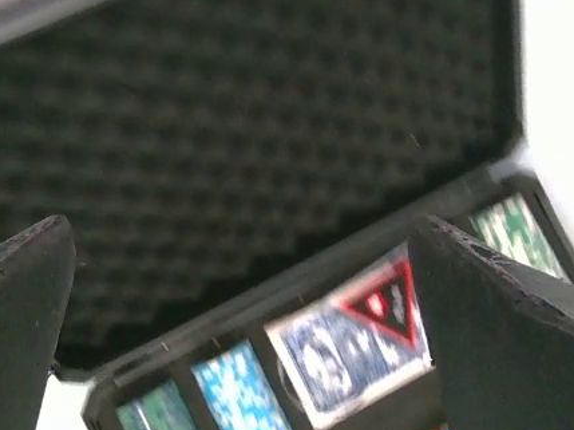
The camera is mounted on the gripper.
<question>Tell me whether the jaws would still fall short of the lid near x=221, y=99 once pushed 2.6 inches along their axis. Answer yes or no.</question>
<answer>yes</answer>
